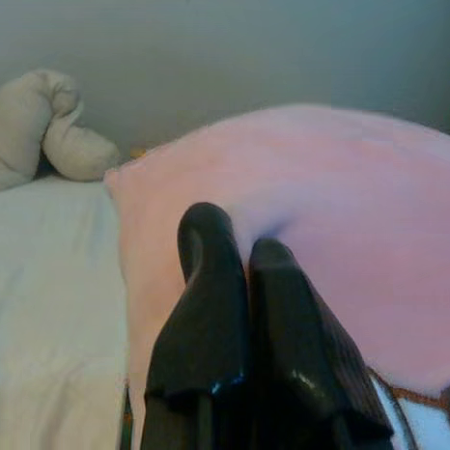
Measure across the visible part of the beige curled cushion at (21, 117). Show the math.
True span ≈ 27.2 cm
Edges: (17, 78), (28, 182)
Apparent span = √((28 − 17)² + (182 − 78)²) = 105 px
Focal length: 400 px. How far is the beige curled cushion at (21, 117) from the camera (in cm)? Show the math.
Depth = focal length × true span ÷ apparent span = 400 × 27.2 ÷ 105 = 103.6 cm
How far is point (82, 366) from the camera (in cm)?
46.7
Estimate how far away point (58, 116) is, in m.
1.059
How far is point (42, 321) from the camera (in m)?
0.551
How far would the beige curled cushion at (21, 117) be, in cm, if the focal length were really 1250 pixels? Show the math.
Depth = focal length × true span ÷ apparent span = 1250 × 27.2 ÷ 105 = 323.8 cm
